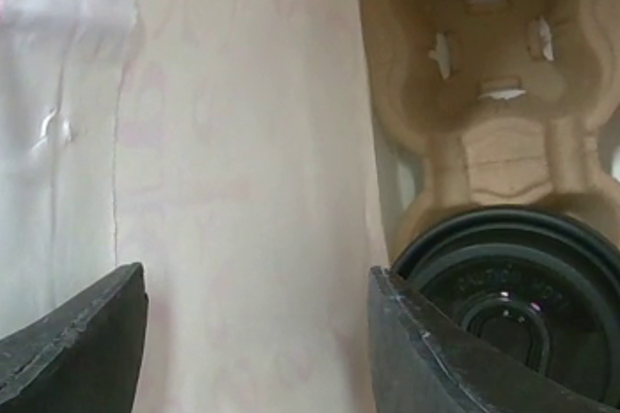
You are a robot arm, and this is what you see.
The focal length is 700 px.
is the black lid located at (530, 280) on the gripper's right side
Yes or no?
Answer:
Yes
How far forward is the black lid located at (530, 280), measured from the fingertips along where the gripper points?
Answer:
Around 4 cm to go.
